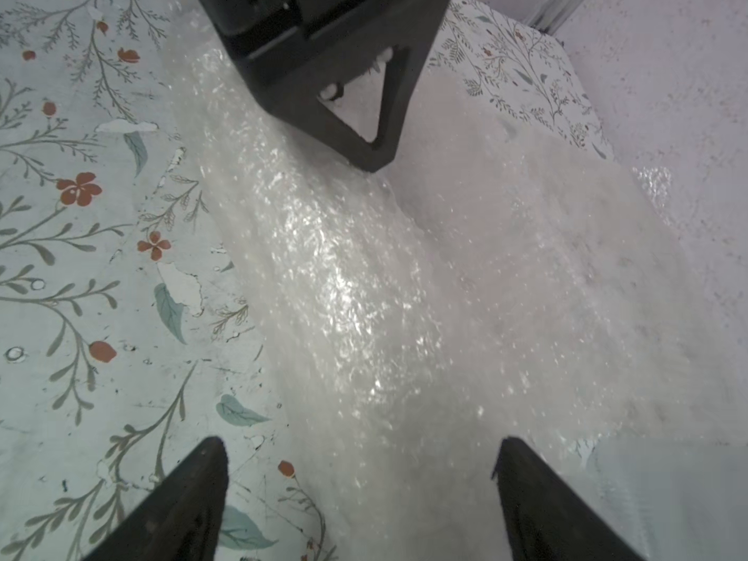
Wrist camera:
State whether the bubble wrap @ (537, 244) appears left or right of the gripper. Answer: right
Question for the scene: gripper goes 4 in ahead in its facing direction — is the bubble wrap @ (537, 244) still beyond it? Answer: Yep
